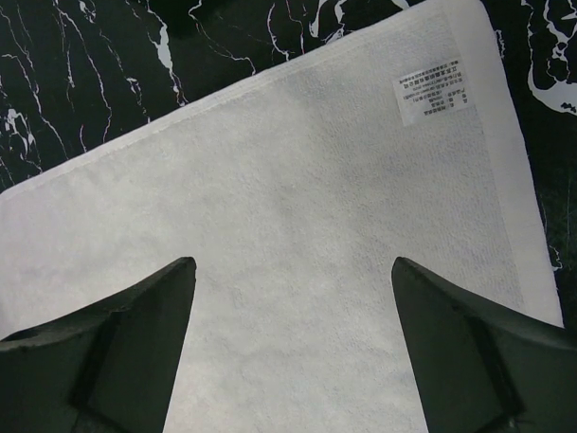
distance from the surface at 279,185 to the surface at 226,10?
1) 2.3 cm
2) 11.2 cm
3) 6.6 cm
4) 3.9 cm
2
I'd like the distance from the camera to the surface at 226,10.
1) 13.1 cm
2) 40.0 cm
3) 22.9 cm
3
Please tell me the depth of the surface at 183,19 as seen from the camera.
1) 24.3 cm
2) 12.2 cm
1
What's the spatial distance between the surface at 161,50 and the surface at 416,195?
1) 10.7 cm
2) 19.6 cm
2
